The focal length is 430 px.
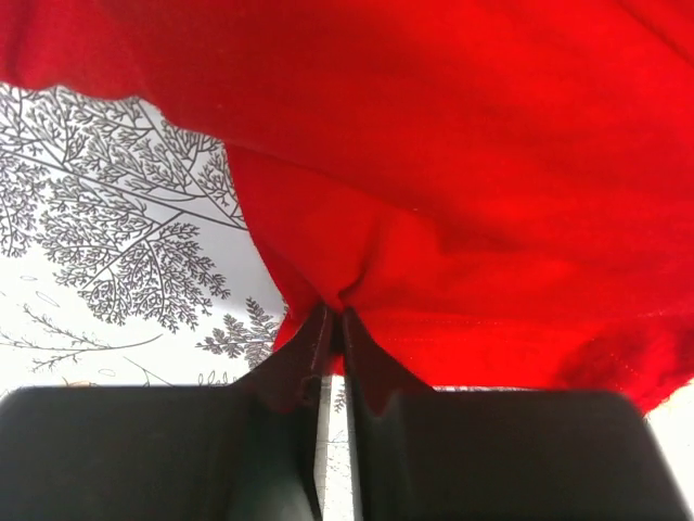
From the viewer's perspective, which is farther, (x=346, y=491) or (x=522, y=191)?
(x=346, y=491)

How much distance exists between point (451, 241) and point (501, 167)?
1.03 inches

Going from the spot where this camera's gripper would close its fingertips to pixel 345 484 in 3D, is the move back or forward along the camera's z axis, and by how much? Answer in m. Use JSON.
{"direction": "forward", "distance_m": 0.059}

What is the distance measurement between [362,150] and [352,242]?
2.9cm

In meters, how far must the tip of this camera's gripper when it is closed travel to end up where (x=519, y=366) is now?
0.072

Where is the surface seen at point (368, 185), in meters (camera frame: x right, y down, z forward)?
(0.009, -0.023, 0.123)

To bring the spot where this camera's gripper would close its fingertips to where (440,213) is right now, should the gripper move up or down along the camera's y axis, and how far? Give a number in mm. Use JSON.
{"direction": "up", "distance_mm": 33}

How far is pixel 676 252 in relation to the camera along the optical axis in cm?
13.0

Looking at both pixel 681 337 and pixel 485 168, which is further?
pixel 681 337

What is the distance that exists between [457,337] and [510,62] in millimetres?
90

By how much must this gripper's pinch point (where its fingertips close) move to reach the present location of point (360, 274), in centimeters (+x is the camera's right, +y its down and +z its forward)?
(0.8, -1.5, -1.3)

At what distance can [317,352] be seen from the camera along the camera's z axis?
0.106 m

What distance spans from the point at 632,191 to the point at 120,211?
153 millimetres

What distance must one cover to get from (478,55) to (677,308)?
111mm

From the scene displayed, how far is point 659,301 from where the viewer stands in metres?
0.141

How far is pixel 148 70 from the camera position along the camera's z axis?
105mm

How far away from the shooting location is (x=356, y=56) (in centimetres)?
10.6

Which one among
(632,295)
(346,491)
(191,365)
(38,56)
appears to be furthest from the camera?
(346,491)

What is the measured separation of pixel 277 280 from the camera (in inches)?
5.65

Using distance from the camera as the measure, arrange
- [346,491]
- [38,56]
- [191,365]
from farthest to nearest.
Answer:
[346,491] → [191,365] → [38,56]

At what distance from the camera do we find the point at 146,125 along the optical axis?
117 mm

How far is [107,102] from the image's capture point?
0.374 ft

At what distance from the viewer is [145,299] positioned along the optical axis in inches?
5.92

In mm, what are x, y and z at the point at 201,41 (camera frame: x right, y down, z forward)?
(-33, -54, 103)

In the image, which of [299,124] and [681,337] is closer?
[299,124]

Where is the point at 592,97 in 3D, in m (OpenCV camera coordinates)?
(0.066, -0.044, 0.110)

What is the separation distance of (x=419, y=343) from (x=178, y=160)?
0.328 feet
